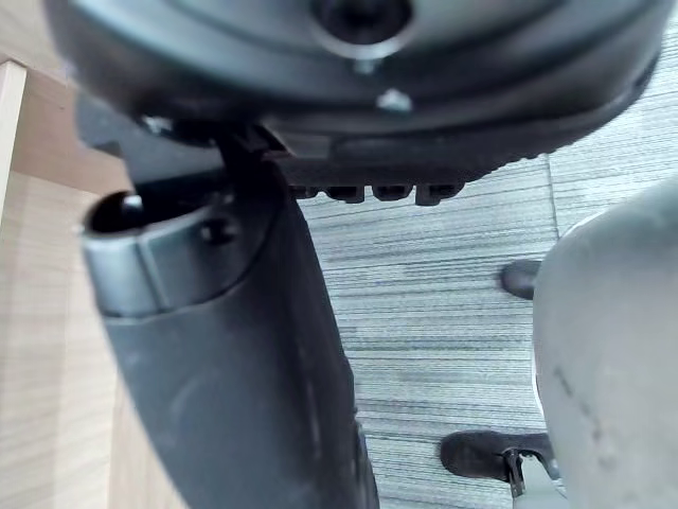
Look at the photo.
quick q: pixel (536, 440) under 24 centimeters from the cam?
no

quick q: the striped carpet seen at (445, 306) under 28 centimeters from the cam?
no

quick q: pixel (411, 213) under 100 centimeters from the cam?
yes

quick q: pixel (407, 295) under 50 centimeters from the cam?
no

